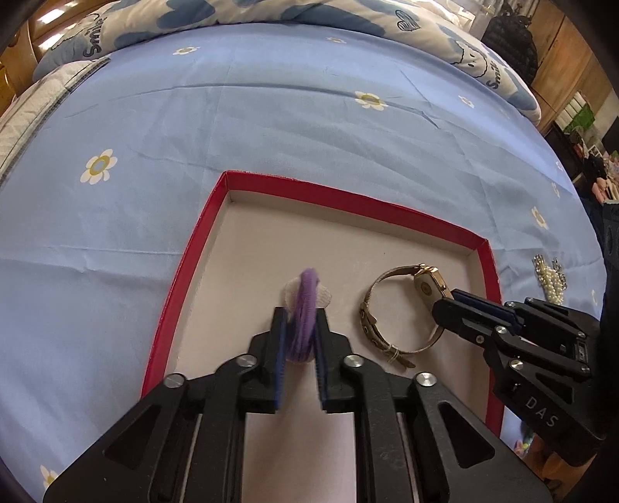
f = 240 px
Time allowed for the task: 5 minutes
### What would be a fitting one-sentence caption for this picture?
Two black grippers reach into a shallow red-rimmed box on a blue flowered sheet, one of them at a watch.

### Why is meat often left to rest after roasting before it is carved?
Resting helps the meat keep its juices when it is cut.

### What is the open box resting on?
A blue sheet with flowers

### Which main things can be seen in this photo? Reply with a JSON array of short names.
["robot grippers", "shallow box", "wristwatch", "purple loop", "flowered sheet", "patterned bedding", "pearl-like beads"]

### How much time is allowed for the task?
5 minutes

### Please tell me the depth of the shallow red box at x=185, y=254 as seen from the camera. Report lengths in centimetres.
11.4

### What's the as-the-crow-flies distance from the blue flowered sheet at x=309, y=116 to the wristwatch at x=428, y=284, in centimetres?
19.1

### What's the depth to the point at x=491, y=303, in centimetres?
11.1

